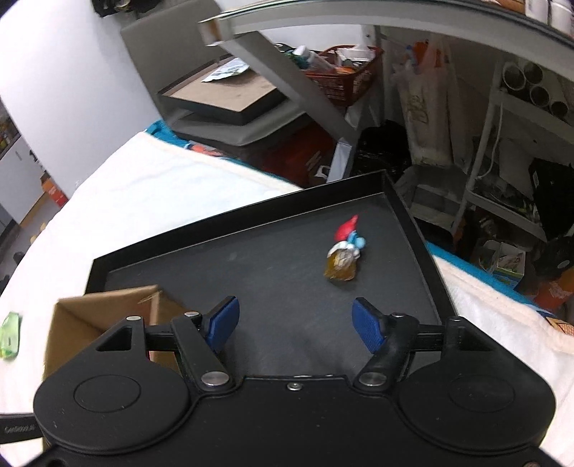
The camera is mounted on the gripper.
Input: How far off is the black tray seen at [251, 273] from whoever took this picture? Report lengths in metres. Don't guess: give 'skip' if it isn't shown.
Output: 0.268 m
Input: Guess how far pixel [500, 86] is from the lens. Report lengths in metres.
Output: 0.286 m
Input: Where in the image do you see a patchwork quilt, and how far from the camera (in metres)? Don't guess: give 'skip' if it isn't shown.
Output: skip
